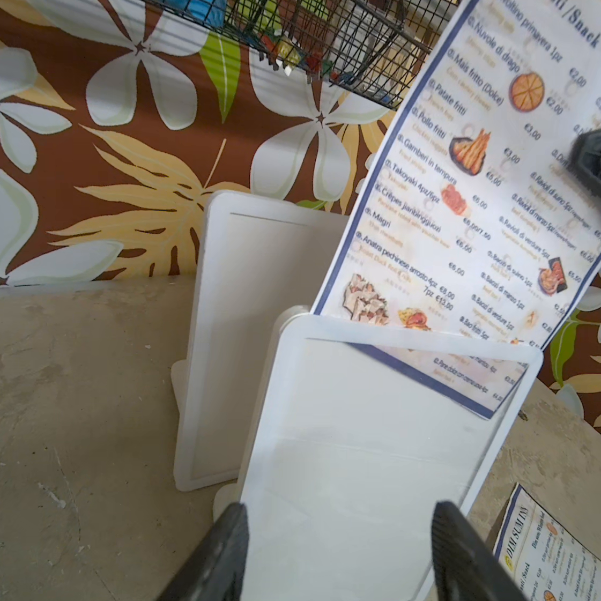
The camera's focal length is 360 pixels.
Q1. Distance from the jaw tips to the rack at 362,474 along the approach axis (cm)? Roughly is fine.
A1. Approx. 8 cm

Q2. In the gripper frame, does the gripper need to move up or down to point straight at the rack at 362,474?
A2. Down

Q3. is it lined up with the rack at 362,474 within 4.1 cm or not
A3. No

